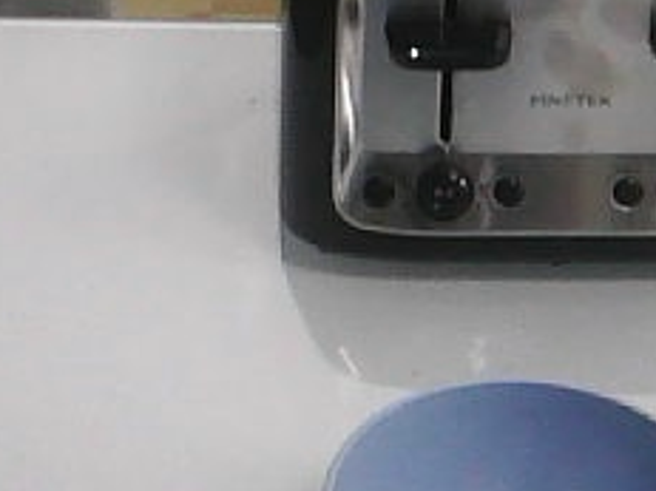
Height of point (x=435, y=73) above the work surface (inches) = 4
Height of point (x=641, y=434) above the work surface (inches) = 2
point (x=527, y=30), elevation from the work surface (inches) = 5
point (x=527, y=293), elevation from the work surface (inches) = 0
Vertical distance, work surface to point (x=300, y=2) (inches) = 5
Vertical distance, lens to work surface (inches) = 14
